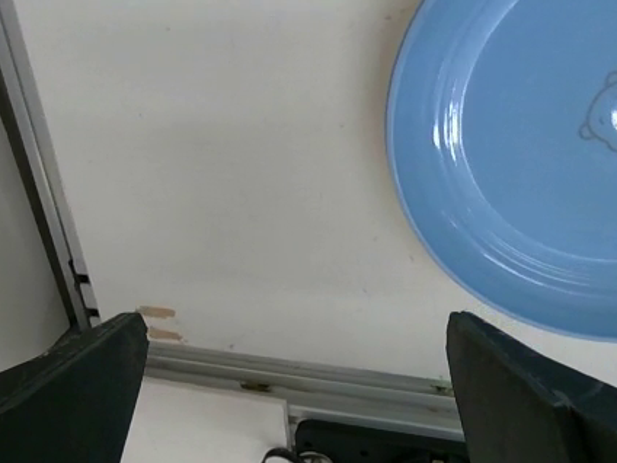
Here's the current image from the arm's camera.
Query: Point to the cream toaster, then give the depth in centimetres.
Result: cream toaster not found
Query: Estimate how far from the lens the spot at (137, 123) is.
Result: about 31.8 centimetres
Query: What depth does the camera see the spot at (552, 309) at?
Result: about 27.2 centimetres
